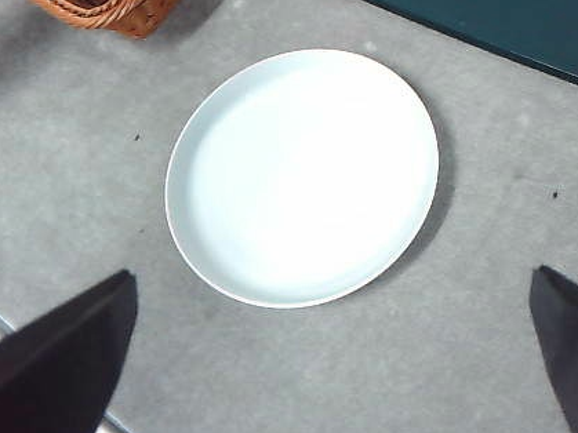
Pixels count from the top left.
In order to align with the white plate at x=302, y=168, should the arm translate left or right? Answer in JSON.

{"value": "left"}

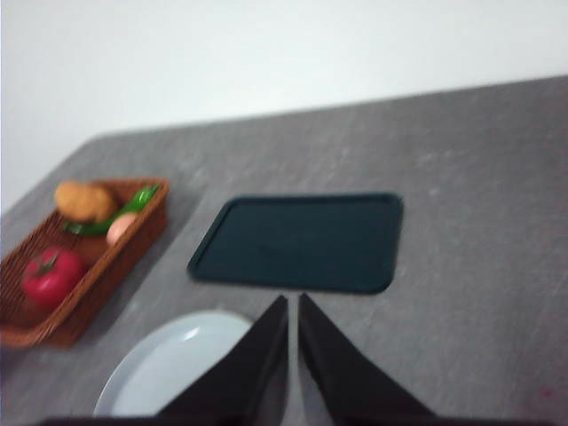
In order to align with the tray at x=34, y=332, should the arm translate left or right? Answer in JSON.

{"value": "left"}

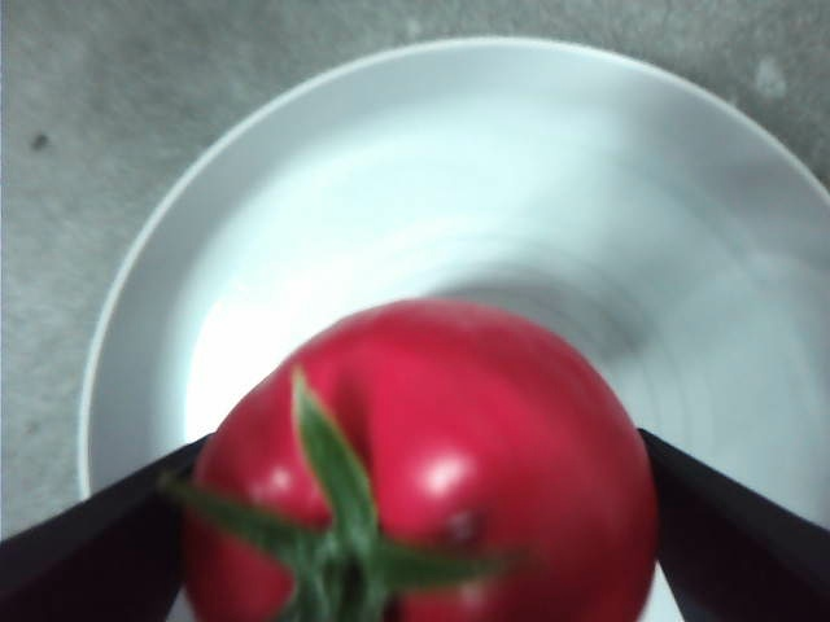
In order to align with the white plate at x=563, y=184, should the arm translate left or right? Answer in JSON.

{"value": "right"}

